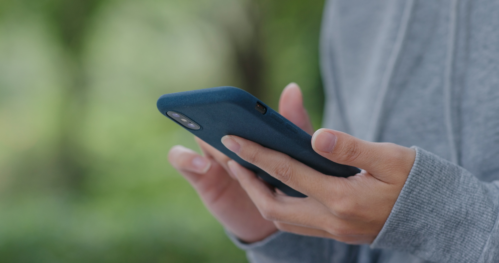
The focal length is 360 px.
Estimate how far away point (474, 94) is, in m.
0.328
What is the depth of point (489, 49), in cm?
32.0
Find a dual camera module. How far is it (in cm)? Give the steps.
Position in the image: (184, 120)
Edges: (167, 111), (199, 128)
Size in pixels = √((199 - 167)² + (128 - 111)²) = 36 px
Actual size ≈ 2.6 cm
Depth = focal length · actual size / size in pixels = 360 · 2.6 / 36 = 26.0 cm
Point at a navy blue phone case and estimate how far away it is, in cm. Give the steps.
Position in the image: (248, 126)
Edges: (163, 95), (353, 174)
Size in pixels = √((353 - 163)² + (174 - 95)²) = 206 px
Actual size ≈ 13.5 cm
Depth = focal length · actual size / size in pixels = 360 · 13.5 / 206 = 23.6 cm
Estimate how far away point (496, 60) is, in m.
0.315
